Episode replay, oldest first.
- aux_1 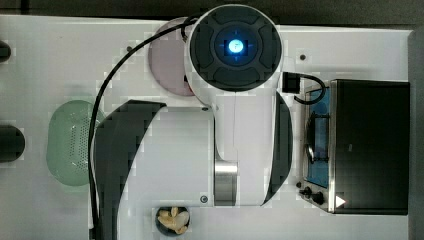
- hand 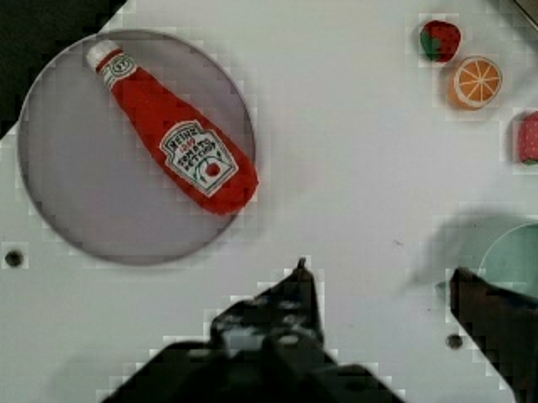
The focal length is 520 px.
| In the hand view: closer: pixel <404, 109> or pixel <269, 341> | pixel <269, 341> |
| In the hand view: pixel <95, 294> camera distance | 55.8 cm |
